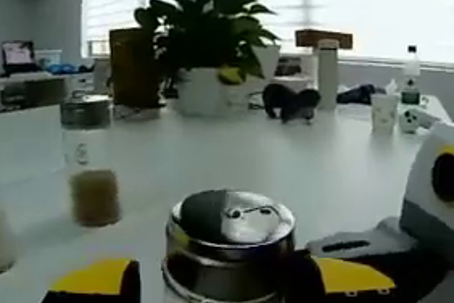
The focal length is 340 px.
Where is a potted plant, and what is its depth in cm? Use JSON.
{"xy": [208, 34], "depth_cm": 85.5}
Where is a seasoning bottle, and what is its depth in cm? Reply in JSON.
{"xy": [82, 112], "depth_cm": 28.6}
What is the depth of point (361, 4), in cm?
213.0
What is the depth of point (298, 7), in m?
2.397
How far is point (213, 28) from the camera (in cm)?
84.7
